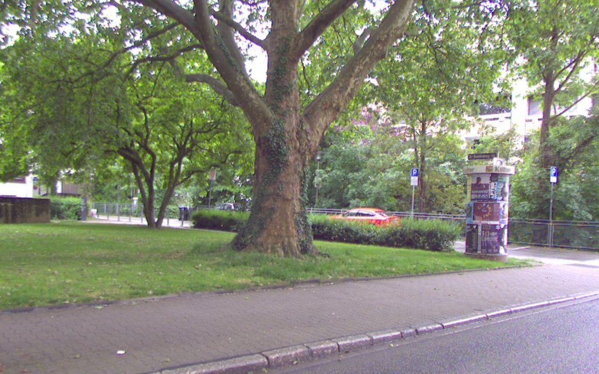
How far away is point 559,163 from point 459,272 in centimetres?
1595

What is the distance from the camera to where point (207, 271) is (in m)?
9.77

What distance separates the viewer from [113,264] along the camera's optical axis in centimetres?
1041

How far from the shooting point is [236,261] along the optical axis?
35.7 feet

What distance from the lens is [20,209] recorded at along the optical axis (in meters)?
25.3

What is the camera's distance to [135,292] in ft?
26.0

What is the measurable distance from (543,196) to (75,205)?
2588 centimetres

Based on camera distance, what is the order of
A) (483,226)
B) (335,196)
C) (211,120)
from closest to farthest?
1. (483,226)
2. (211,120)
3. (335,196)

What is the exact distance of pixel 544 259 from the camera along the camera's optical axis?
1835 centimetres

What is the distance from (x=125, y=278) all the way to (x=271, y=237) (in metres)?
4.01

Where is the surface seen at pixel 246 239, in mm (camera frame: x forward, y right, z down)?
(12033, -1200, 1118)

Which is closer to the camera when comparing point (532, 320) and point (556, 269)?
point (532, 320)

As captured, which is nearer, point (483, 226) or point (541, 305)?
point (541, 305)

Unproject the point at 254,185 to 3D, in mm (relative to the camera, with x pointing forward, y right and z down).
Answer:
(12643, -1054, -15)

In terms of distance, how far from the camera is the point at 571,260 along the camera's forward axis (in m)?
19.0

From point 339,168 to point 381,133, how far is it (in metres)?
3.67

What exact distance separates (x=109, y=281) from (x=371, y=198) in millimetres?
25069

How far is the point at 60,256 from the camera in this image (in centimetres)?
1149

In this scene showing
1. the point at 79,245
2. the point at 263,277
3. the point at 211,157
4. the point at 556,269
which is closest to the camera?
the point at 263,277

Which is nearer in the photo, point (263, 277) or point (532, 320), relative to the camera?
point (532, 320)

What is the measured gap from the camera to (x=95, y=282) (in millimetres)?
8290

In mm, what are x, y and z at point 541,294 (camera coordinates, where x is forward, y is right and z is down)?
(10652, 4611, 1986)

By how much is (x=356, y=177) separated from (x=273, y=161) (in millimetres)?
23551
